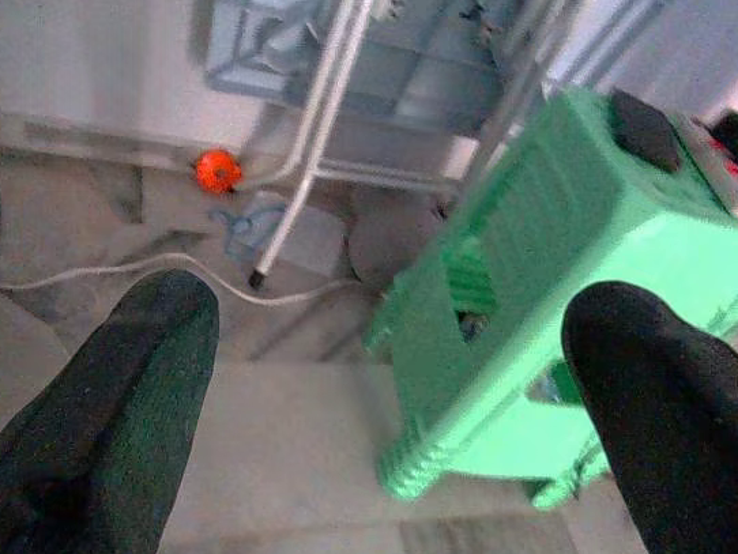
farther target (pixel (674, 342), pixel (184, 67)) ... pixel (184, 67)
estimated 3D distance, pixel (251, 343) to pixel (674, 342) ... 89.8 centimeters
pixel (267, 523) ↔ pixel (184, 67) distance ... 77.5 centimeters
